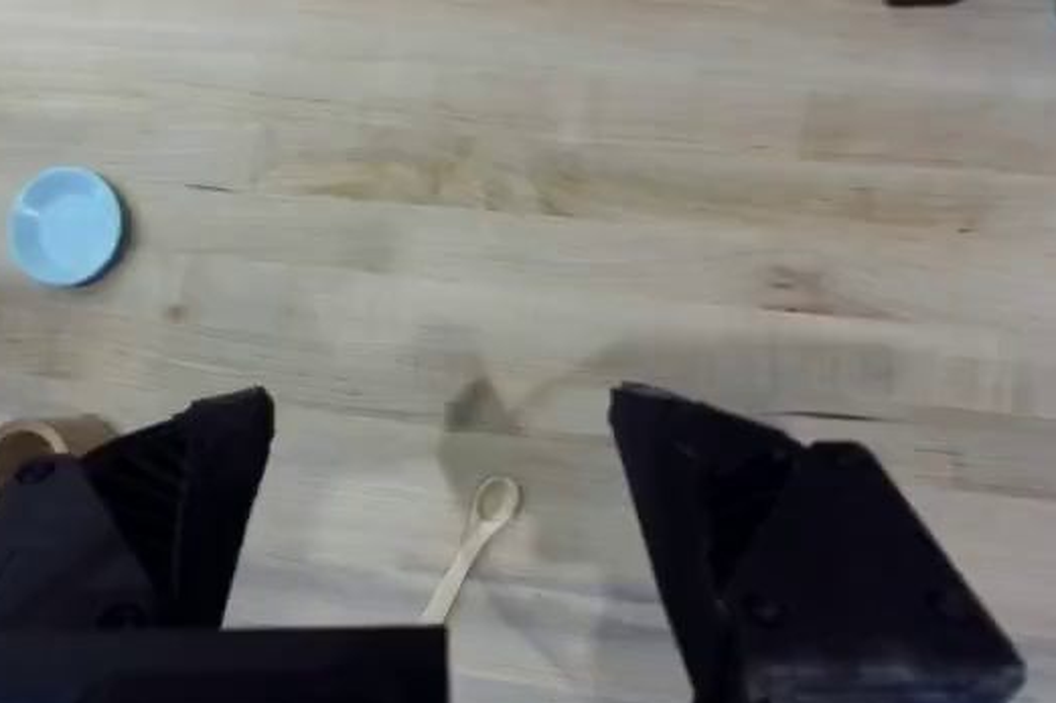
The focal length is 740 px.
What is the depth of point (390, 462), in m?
0.460
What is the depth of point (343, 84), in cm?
47.8
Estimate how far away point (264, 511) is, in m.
0.467
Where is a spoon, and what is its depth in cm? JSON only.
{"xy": [497, 497], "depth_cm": 44.8}
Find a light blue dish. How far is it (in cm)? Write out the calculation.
Pixel: (65, 215)
Edge pixels: (65, 169), (65, 286)
Size in the image = 286 - 169 = 117 px
Actual size ~ 7.8 cm
Depth = focal length * actual size / size in the image = 740 * 7.8 / 117 = 49.3 cm
